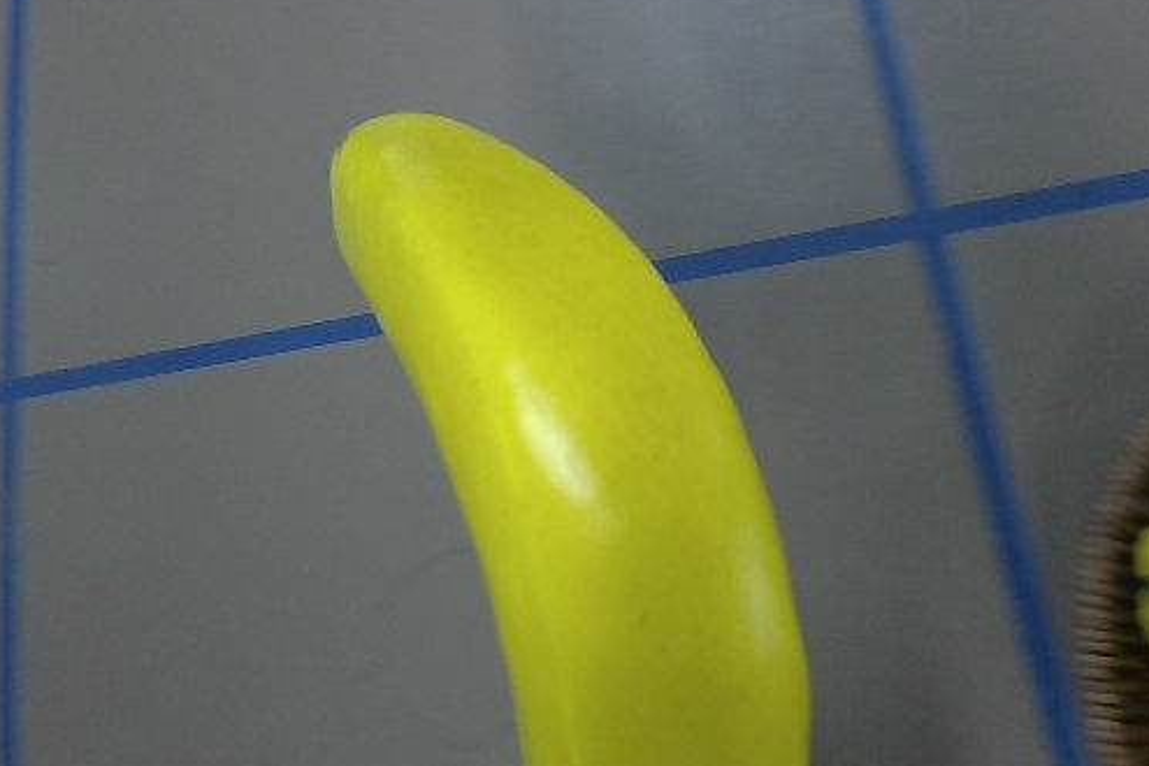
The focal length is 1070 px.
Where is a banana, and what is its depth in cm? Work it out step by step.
Position in the image: (565, 379)
Opposite edges: (469, 527), (743, 433)
Apparent size = sqrt((743 - 469)^2 + (527 - 433)^2) = 290 px
True size: about 3.9 cm
Depth = focal length * true size / apparent size = 1070 * 3.9 / 290 = 14.4 cm
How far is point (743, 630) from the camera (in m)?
0.129
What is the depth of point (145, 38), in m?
0.490
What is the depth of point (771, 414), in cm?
37.8
